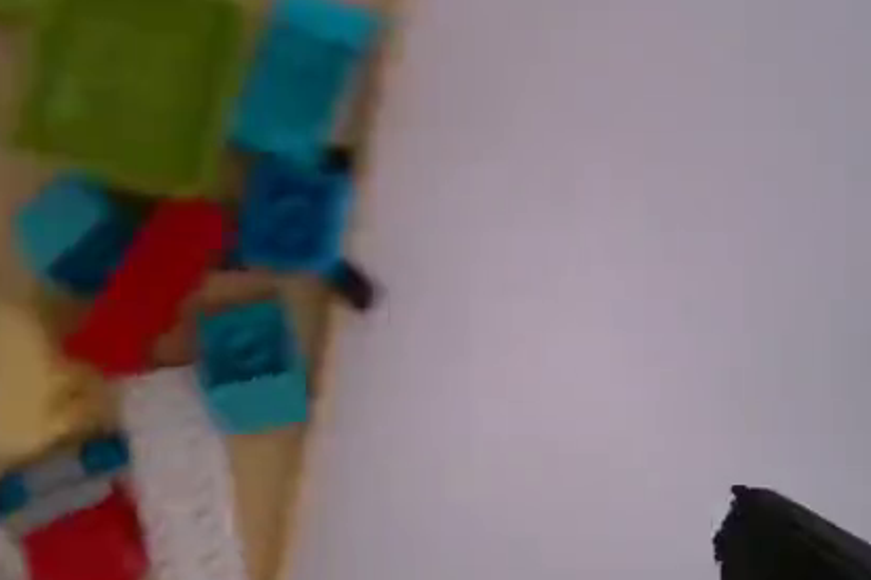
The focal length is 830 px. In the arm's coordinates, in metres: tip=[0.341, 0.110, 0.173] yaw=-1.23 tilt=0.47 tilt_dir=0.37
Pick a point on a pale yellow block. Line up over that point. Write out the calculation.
Pale yellow block: pixel (36, 401)
Where the gripper would land: (335, 343)
Offset right in the image ≈ -0.096 m
Offset up in the image ≈ -0.015 m
Image right, in the arm's axes = (cos(yaw), sin(yaw)) = (cos(-1.23), sin(-1.23)) = (0.334, -0.942)
Image up, in the arm's axes = (-sin(yaw), cos(yaw)) = (0.942, 0.334)
Move = offset right × image right + offset up × image up = -0.096 × (0.334, -0.942) + (-0.015) × (0.942, 0.334) = (-0.046, 0.085) m
Target = tip + move = (0.341, 0.110) + (-0.046, 0.085) = (0.295, 0.195) m
Length of the move = √((-0.046)² + 0.085²) = 0.097 m
Lined up already (within 0.02 m)? 0.097 ≥ 0.02, so no
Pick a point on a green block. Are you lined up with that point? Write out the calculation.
Green block: pixel (133, 74)
Where the gripper would land: (335, 343)
Offset right in the image ≈ -0.063 m
Offset up in the image ≈ 0.090 m
Image right, in the arm's axes = (cos(yaw), sin(yaw)) = (cos(-1.23), sin(-1.23)) = (0.334, -0.942)
Image up, in the arm's axes = (-sin(yaw), cos(yaw)) = (0.942, 0.334)
Move = offset right × image right + offset up × image up = -0.063 × (0.334, -0.942) + 0.090 × (0.942, 0.334) = (0.064, 0.089) m
Target = tip + move = (0.341, 0.110) + (0.064, 0.089) = (0.405, 0.199) m
Length of the move = √(0.064² + 0.089²) = 0.110 m
Lined up (within 0.02 m)? 0.110 ≥ 0.02, so no
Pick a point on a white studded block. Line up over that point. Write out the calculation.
White studded block: pixel (182, 462)
Where the gripper would land: (335, 343)
Offset right in the image ≈ -0.054 m
Offset up in the image ≈ -0.040 m
Image right, in the arm's axes = (cos(yaw), sin(yaw)) = (cos(-1.23), sin(-1.23)) = (0.334, -0.942)
Image up, in the arm's axes = (-sin(yaw), cos(yaw)) = (0.942, 0.334)
Move = offset right × image right + offset up × image up = -0.054 × (0.334, -0.942) + (-0.040) × (0.942, 0.334) = (-0.056, 0.038) m
Target = tip + move = (0.341, 0.110) + (-0.056, 0.038) = (0.285, 0.148) m
Length of the move = √((-0.056)² + 0.038²) = 0.068 m
Lined up already (within 0.02 m)? 0.068 ≥ 0.02, so no
